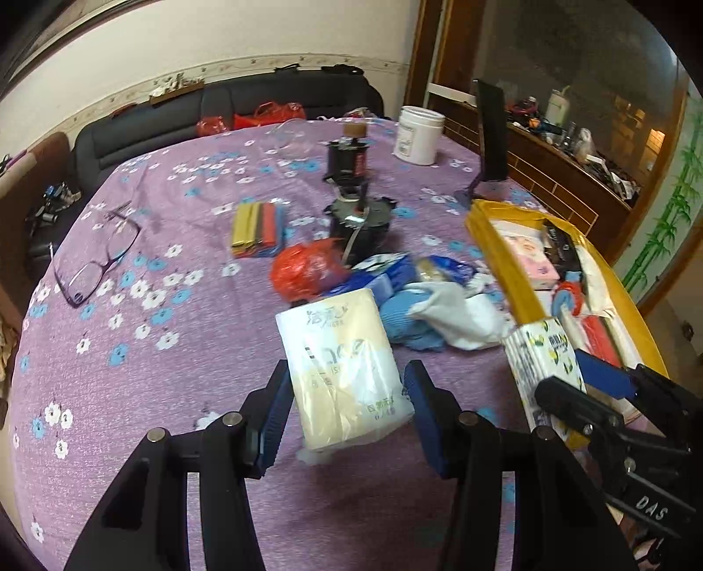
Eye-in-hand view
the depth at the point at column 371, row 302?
4.9 inches
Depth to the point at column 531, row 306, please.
8.2 inches
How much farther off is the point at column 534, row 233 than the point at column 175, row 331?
6.2 inches
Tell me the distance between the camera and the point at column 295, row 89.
44.8 inches
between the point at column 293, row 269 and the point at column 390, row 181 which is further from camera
the point at column 390, row 181
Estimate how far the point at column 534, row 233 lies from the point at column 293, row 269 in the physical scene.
14.9 inches
